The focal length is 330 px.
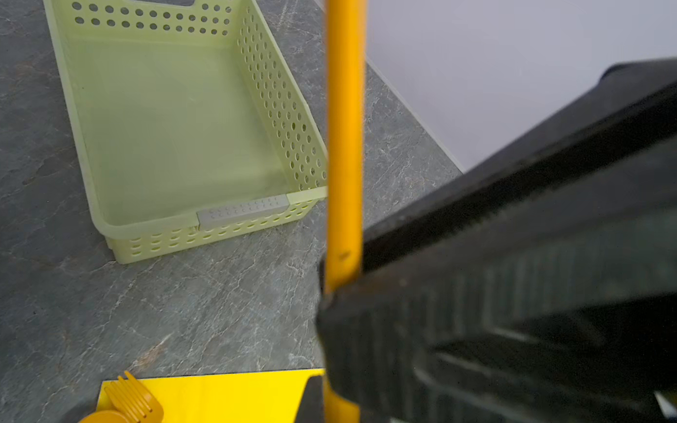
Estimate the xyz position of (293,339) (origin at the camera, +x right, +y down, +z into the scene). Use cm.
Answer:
(-4.4, 11.9, 33.0)

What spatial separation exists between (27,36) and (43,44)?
16 millimetres

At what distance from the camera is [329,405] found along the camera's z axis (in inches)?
2.60

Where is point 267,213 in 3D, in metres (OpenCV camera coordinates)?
(-0.063, 0.002, 0.291)

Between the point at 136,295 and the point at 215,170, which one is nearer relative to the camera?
the point at 136,295

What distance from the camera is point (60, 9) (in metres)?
0.330

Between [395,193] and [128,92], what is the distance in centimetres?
35.9

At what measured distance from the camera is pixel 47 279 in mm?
262

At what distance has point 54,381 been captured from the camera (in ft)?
0.783

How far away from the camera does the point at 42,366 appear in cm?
23.9

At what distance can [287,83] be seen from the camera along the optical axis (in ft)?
1.236

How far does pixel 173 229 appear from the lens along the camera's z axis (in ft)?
0.792

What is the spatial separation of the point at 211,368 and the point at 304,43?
483mm

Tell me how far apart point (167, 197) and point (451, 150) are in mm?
489

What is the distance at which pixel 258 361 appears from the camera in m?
0.307

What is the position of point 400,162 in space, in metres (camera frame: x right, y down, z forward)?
(0.101, -0.075, 0.531)

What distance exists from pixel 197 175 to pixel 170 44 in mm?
187

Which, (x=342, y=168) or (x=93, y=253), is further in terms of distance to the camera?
(x=93, y=253)

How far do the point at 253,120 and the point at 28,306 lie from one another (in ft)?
0.923

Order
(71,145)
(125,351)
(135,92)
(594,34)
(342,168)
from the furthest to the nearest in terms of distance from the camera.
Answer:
(594,34)
(135,92)
(71,145)
(125,351)
(342,168)

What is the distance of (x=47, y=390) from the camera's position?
235 mm

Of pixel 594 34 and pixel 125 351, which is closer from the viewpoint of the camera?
pixel 125 351

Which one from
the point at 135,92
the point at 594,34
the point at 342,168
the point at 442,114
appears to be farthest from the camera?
the point at 442,114
